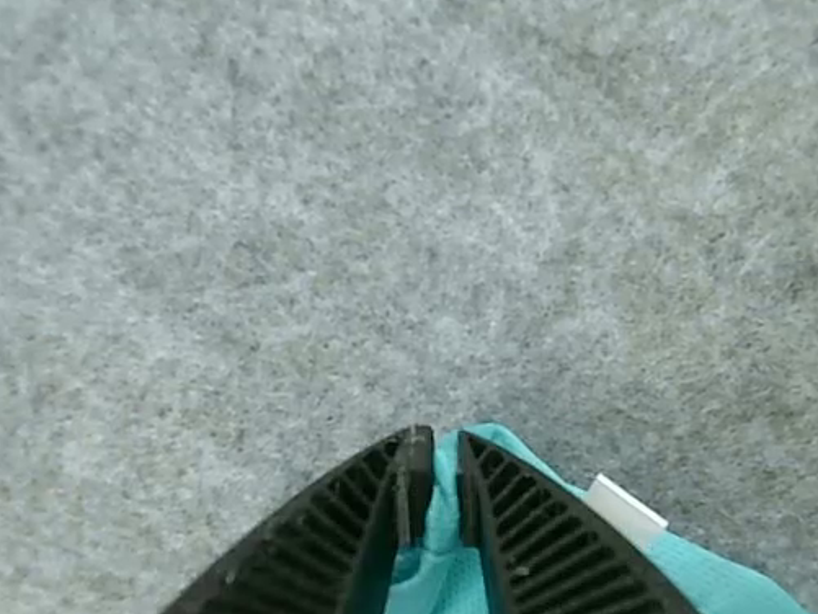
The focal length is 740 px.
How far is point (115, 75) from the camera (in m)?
0.13
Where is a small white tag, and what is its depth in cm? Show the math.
Position in the image: (622, 510)
Endpoints: (591, 485), (657, 538)
Apparent size = sqrt((657 - 591)**2 + (538 - 485)**2) = 85 px
Real size ~ 1.6 cm
Depth = focal length * real size / apparent size = 740 * 1.6 / 85 = 13.9 cm
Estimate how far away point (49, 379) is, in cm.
14.1
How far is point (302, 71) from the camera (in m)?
0.13
